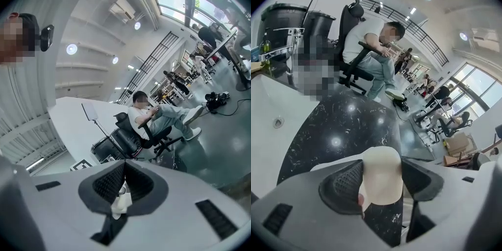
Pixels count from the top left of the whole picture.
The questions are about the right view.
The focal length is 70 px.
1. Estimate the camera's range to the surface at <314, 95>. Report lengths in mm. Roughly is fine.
184mm.
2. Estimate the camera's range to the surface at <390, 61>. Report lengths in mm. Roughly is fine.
752mm.
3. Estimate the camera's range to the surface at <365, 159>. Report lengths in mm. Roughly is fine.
92mm.
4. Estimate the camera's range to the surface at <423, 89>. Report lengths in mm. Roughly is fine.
4184mm.
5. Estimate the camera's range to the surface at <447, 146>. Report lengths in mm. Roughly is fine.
1905mm.
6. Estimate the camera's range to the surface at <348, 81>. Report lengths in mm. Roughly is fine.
983mm.
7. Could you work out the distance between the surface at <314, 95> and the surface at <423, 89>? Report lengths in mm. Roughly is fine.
5753mm.
